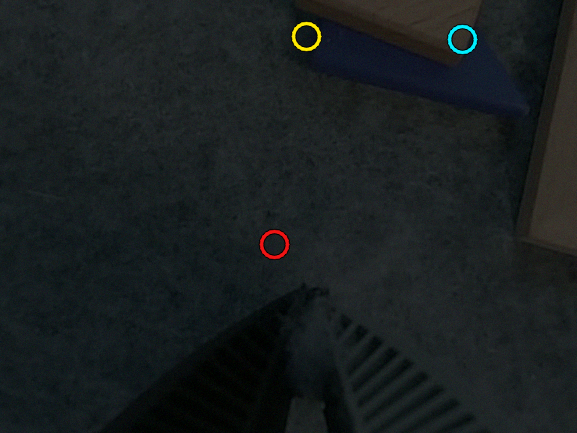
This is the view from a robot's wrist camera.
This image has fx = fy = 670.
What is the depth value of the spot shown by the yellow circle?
5.8 in from the camera.
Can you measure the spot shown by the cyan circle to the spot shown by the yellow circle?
Looks like 1.4 in.
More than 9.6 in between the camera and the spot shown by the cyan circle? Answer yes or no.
No
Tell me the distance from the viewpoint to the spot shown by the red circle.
Its depth is about 5.5 in.
